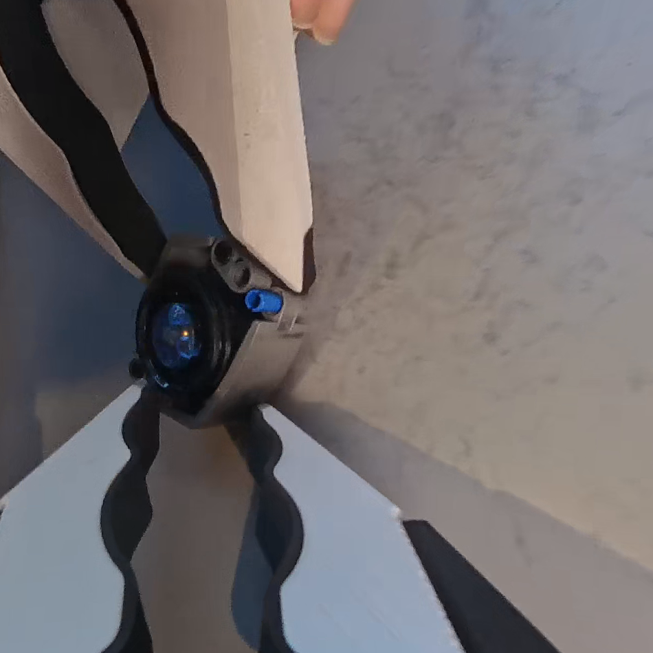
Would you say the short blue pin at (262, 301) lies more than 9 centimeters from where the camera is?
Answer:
Yep
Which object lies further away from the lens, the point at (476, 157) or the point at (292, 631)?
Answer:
Probably the point at (476, 157).
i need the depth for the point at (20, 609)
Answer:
Depth: 6.2 centimeters.
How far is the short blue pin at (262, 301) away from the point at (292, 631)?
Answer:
Somewhere around 7.9 centimeters.
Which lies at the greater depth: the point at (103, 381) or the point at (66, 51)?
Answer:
Farther: the point at (103, 381)
